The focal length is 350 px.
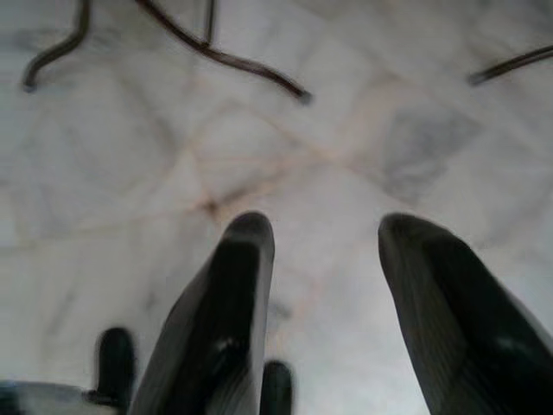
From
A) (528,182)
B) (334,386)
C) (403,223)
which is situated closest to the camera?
(403,223)

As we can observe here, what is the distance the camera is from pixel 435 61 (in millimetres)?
835

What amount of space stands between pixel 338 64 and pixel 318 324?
0.596m

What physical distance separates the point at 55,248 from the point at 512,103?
1.099m

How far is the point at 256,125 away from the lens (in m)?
0.811

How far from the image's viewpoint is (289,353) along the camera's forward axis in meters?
0.661

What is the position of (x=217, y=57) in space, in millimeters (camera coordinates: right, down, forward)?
(-114, -290, 703)

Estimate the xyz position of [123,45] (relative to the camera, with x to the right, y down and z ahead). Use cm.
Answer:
(-37.5, -38.8, 86.8)

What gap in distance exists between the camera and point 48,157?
0.822 metres

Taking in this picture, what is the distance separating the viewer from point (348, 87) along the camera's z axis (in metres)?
0.825

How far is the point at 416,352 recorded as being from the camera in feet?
0.254

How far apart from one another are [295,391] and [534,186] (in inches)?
27.17

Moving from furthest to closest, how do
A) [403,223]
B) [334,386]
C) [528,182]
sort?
1. [528,182]
2. [334,386]
3. [403,223]

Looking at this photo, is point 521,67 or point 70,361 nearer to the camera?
point 70,361

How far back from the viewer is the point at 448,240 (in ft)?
0.242

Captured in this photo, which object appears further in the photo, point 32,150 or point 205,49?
point 32,150

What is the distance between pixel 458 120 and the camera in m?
0.807

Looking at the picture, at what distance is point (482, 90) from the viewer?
0.819 m

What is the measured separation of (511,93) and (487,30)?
0.561ft

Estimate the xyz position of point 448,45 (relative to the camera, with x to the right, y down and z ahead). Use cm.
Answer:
(42.7, -37.9, 84.2)

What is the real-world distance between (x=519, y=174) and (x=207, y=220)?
714 mm

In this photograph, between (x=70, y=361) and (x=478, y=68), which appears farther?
(x=478, y=68)

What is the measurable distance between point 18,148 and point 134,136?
28.0 cm
